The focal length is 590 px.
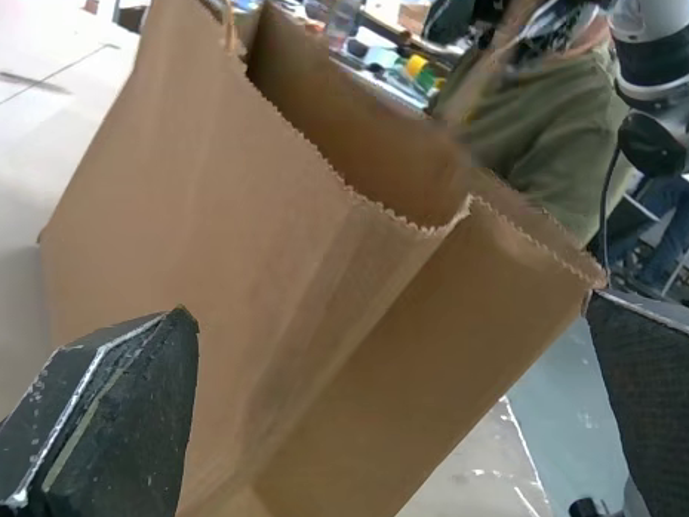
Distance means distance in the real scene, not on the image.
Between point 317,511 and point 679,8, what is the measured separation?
14.61 inches

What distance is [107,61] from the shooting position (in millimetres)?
571

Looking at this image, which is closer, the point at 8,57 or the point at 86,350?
the point at 86,350

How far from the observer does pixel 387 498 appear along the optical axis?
191 mm

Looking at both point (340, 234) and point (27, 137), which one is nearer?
point (340, 234)

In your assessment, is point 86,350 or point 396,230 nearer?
point 86,350

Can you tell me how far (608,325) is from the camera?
0.314 feet

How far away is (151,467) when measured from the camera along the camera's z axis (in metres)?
0.07

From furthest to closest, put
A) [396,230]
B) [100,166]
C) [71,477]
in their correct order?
[100,166], [396,230], [71,477]

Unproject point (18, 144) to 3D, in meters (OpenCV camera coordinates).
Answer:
(-0.206, -0.072, 0.366)

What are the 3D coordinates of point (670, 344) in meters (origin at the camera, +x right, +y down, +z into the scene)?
(0.043, 0.011, 0.077)

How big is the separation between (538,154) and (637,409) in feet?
2.96

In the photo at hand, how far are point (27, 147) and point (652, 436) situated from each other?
1.280 ft

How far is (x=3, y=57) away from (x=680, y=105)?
51.0cm

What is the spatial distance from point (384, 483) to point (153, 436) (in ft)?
0.42

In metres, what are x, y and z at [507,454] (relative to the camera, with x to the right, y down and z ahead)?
(0.094, 0.113, 0.335)

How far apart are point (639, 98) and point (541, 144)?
0.52 metres

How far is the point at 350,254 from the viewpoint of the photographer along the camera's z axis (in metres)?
0.11

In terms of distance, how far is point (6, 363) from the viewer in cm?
22.3

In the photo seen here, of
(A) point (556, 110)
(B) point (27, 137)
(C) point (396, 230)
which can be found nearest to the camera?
(C) point (396, 230)

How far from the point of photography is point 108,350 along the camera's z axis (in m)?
0.07

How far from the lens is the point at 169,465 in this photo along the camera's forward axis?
82 millimetres

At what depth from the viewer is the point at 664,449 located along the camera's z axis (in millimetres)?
77
